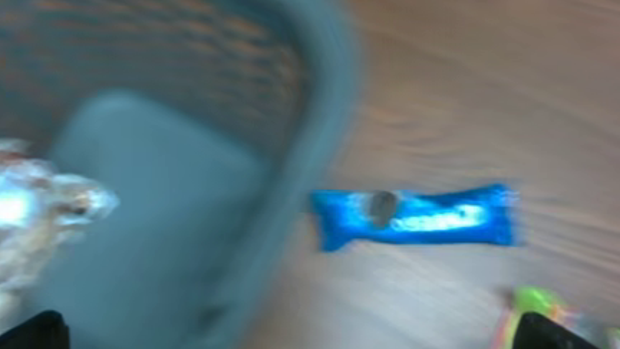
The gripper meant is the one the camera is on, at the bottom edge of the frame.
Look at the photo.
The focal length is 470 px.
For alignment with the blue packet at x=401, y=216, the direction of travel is right.
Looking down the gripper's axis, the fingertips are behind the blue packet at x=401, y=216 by 30.9cm.
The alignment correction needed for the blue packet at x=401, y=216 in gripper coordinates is 11.2cm right and 15.8cm down.
